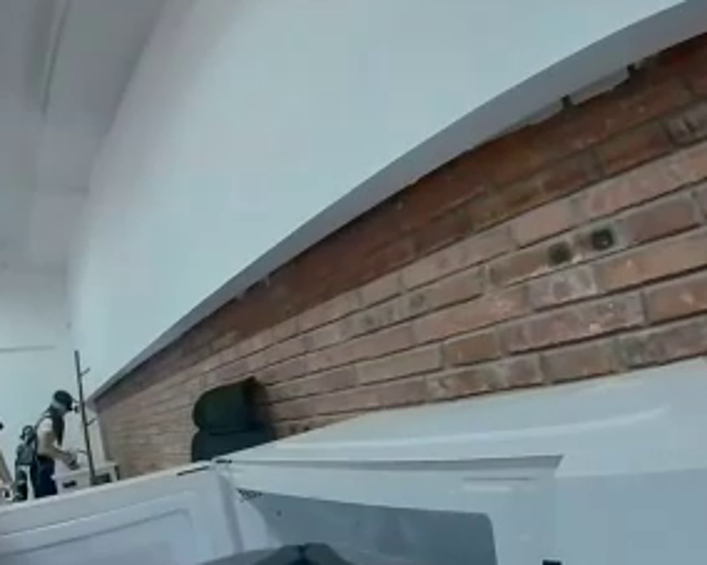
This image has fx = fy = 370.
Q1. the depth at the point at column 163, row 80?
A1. 63.2 in

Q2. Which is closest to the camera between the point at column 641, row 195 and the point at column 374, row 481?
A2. the point at column 374, row 481

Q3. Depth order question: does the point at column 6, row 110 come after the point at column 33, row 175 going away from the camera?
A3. no

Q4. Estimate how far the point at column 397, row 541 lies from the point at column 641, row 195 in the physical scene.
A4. 25.4 in

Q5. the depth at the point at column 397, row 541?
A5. 18.4 in

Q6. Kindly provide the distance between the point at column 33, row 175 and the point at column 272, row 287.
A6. 117.4 in

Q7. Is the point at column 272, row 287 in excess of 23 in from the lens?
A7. yes

